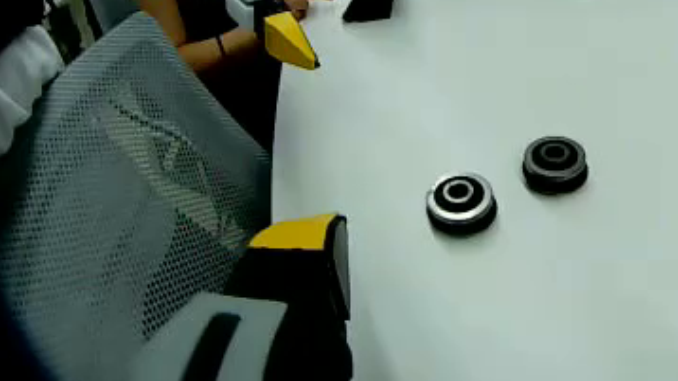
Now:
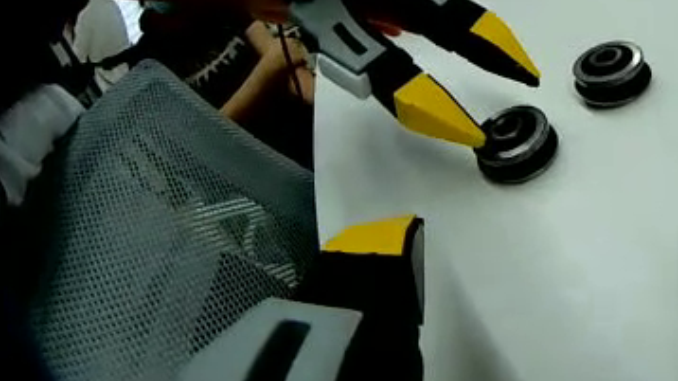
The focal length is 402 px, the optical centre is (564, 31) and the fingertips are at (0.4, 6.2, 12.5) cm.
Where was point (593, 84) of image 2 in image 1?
[538, 175]
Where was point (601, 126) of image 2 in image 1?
[536, 210]
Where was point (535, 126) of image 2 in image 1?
[482, 197]
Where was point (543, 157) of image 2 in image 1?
[482, 224]
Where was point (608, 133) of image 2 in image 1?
[541, 219]
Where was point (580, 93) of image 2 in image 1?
[524, 175]
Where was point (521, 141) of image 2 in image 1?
[468, 207]
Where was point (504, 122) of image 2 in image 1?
[457, 185]
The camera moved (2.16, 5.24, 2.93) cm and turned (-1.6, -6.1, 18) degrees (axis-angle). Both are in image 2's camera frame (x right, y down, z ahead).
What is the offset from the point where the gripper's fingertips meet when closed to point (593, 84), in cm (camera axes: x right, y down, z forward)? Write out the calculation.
Match in image 1: (538, 175)
Lens distortion: too large to triangulate
Depth: about 21.8 cm
Right of the camera = (x - centre x) * depth / focal length = (593 - 564) * 21.8 / 402 = 1.6 cm
Down from the camera = (y - centre y) * depth / focal length = (84 - 31) * 21.8 / 402 = 2.9 cm
From the fingertips = (right, down, depth) - fingertips = (1.6, 2.9, 21.8) - (0.4, 6.2, 12.5) = (1.2, -3.3, 9.3) cm
Would closing now pinch that exact spot? no
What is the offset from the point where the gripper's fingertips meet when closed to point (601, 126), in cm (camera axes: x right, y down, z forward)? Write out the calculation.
Match in image 1: (536, 210)
Lens distortion: too large to triangulate
Depth: about 21.2 cm
Right of the camera = (x - centre x) * depth / focal length = (601 - 564) * 21.2 / 402 = 2.0 cm
Down from the camera = (y - centre y) * depth / focal length = (126 - 31) * 21.2 / 402 = 5.0 cm
From the fingertips = (right, down, depth) - fingertips = (2.0, 5.0, 21.2) - (0.4, 6.2, 12.5) = (1.6, -1.2, 8.7) cm
Would closing now pinch that exact spot? no
